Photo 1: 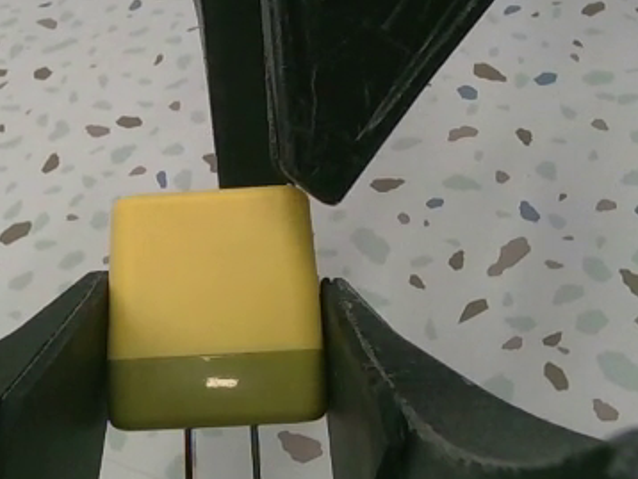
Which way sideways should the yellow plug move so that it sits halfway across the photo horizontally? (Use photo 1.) right
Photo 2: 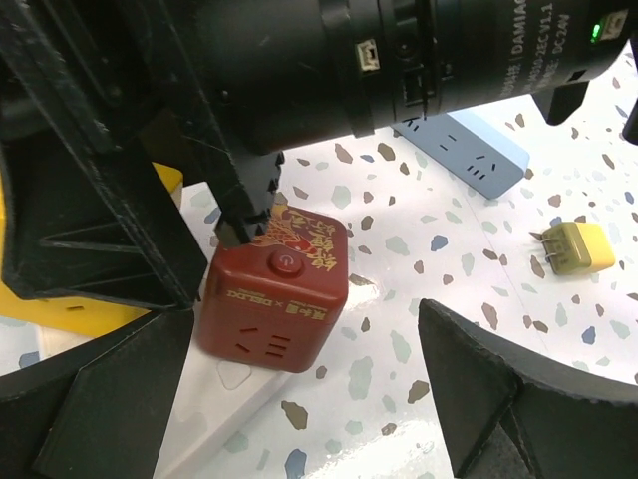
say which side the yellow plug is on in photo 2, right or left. right
